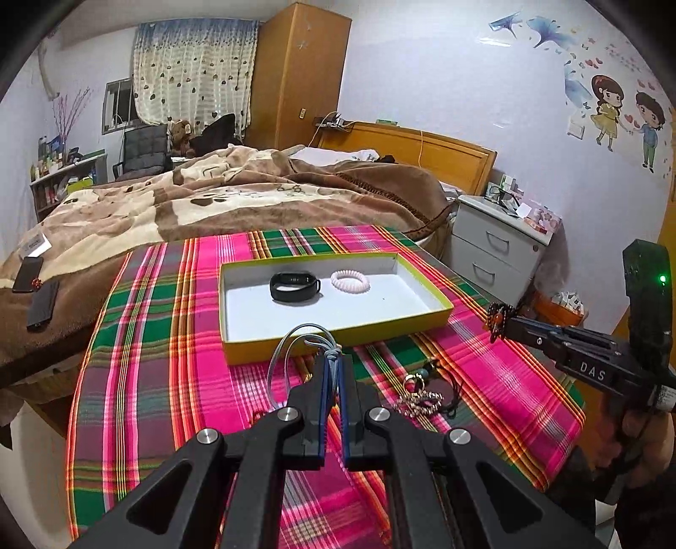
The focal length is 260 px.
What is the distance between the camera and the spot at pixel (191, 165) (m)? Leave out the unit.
1.162

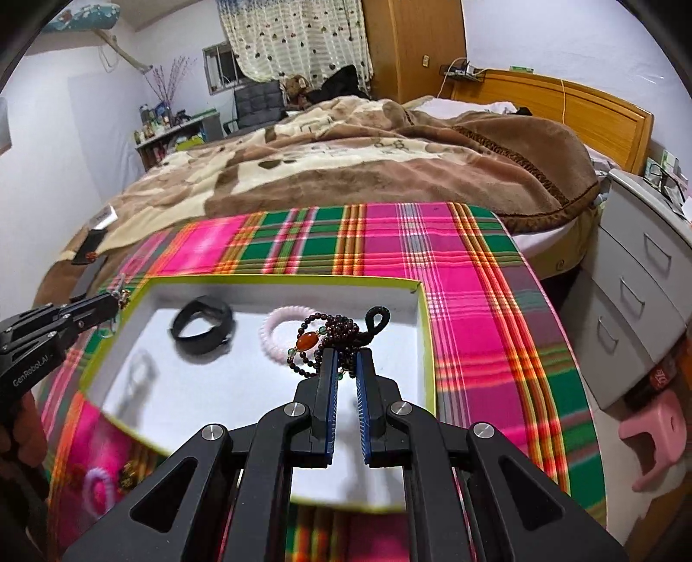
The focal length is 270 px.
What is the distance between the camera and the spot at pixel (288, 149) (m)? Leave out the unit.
0.849

